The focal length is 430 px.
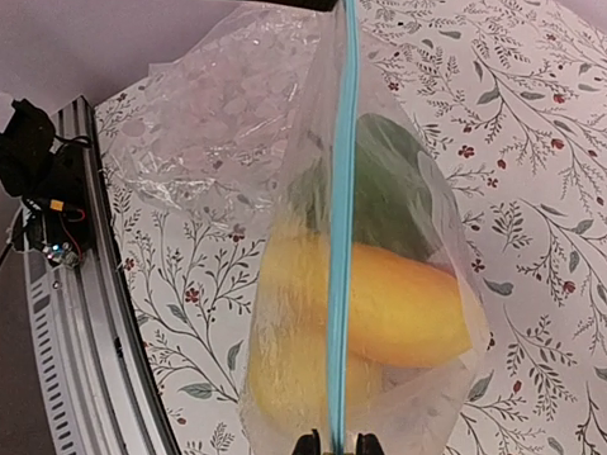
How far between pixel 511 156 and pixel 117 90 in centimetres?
60.6

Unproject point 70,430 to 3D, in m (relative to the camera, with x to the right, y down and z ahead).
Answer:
(-0.238, 0.202, 0.361)

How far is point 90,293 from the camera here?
0.44 m

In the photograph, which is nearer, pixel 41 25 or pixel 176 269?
pixel 176 269

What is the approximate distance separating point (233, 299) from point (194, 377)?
81 millimetres

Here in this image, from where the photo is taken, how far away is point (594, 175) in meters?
0.37

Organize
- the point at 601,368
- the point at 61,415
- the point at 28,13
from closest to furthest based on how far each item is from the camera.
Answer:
the point at 601,368 → the point at 61,415 → the point at 28,13

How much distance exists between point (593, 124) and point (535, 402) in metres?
0.32

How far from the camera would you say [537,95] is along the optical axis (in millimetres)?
438

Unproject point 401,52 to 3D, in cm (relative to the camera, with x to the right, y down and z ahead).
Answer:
(12.4, -22.6, 51.7)

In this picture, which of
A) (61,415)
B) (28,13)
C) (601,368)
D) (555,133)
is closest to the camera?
(601,368)

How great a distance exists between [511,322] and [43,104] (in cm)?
72.9

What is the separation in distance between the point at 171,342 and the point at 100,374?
0.09 meters

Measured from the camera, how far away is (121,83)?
0.65m

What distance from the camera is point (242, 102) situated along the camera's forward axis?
52.1cm

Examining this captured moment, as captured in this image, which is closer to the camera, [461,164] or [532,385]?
[532,385]

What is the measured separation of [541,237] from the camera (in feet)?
1.17

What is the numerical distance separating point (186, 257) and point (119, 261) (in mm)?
88

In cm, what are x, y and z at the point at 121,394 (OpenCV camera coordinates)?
(-17.7, 15.9, 37.0)

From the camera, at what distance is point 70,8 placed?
518 mm

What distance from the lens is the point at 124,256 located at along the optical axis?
1.475 ft

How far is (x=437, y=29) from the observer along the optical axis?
529 millimetres

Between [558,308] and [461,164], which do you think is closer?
[558,308]
